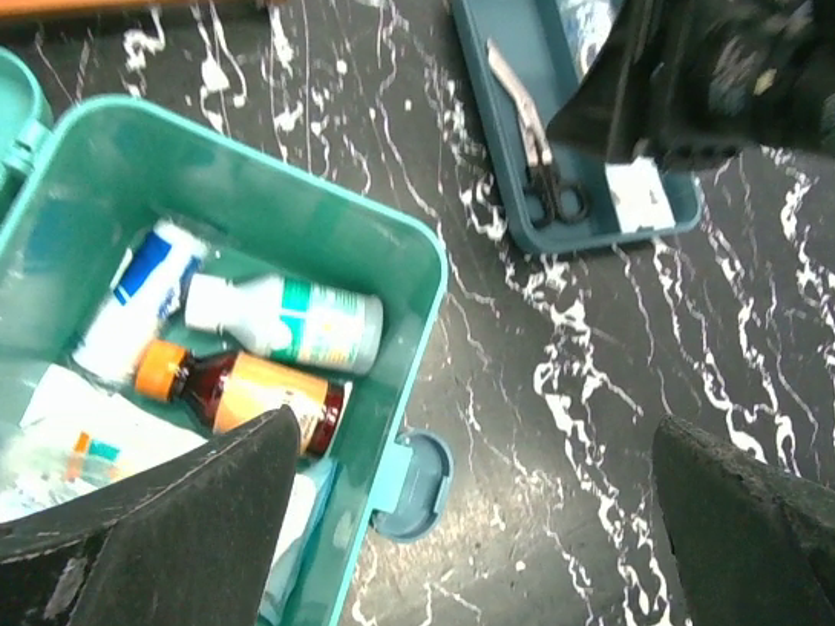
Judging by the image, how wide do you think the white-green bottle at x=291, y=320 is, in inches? 1.7 inches
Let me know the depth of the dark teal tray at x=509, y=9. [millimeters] 448 millimeters
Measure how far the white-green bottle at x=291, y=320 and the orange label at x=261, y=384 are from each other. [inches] 1.4 inches
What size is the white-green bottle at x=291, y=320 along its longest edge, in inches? 3.9 inches
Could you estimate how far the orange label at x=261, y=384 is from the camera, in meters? 0.301 meters
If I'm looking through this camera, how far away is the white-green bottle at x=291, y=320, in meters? 0.311 meters
